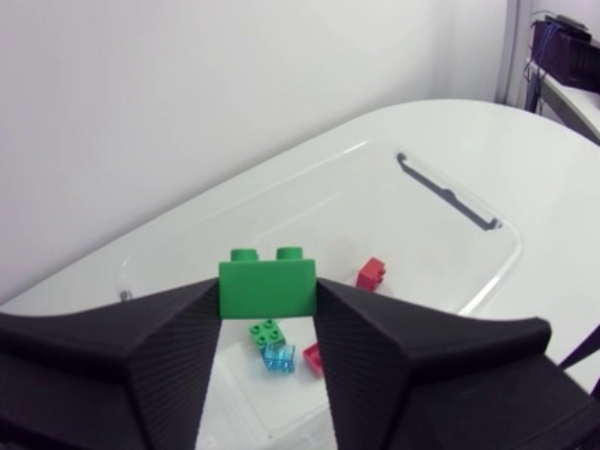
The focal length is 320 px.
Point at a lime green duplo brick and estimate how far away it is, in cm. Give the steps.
Location: (266, 286)
Edges: (266, 260), (268, 317)
Apparent span = sqrt((268 - 266)^2 + (317 - 260)^2) = 57 px
Real span ≈ 1.8 cm
Distance = focal length * real span / apparent span = 320 * 1.8 / 57 = 10.1 cm
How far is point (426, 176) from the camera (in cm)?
27.1
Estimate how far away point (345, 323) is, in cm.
7.1
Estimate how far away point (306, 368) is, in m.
0.315
